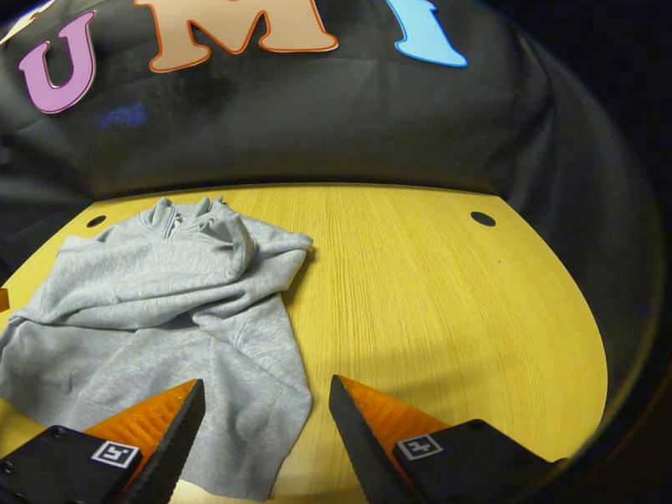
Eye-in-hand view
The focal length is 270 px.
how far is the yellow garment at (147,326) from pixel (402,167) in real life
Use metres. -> Not in view
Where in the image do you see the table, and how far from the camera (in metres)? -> (444,315), 0.290 meters
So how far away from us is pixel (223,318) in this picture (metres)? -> 0.233
